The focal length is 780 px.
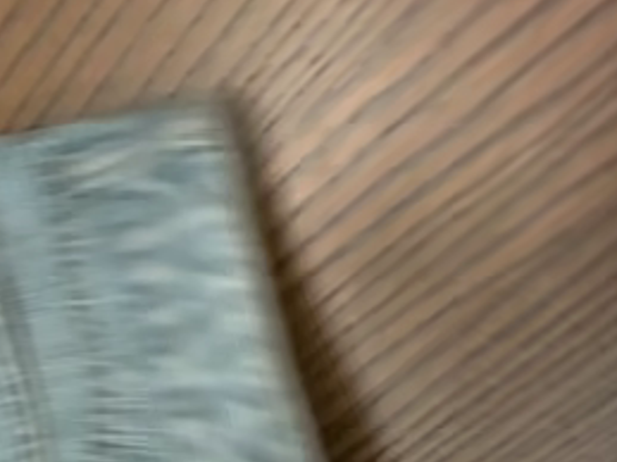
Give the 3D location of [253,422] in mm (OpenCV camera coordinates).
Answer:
(-18, 61, 248)

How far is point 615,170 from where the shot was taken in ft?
0.73

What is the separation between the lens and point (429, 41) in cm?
22.6

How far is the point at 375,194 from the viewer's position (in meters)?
0.23

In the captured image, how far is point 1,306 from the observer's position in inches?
10.13

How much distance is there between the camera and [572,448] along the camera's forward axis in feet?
0.76

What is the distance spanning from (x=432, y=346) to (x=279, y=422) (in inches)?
2.05

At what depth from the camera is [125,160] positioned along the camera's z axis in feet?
0.81

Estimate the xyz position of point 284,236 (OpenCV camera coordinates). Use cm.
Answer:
(-0.8, 0.2, 24.1)

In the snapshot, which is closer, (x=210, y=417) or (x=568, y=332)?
(x=568, y=332)

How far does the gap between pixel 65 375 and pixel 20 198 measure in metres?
0.06

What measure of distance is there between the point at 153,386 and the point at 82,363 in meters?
0.03

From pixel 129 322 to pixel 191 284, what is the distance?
0.090ft

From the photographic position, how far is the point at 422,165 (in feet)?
0.76

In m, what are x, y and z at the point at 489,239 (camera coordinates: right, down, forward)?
(0.048, 0.002, 0.230)

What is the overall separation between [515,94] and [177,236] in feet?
0.35

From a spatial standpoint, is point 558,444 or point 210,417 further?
point 210,417

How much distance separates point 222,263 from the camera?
0.799 feet

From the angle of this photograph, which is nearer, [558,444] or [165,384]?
[558,444]

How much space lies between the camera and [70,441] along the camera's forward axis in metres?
0.26

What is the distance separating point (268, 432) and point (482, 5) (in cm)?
13.9
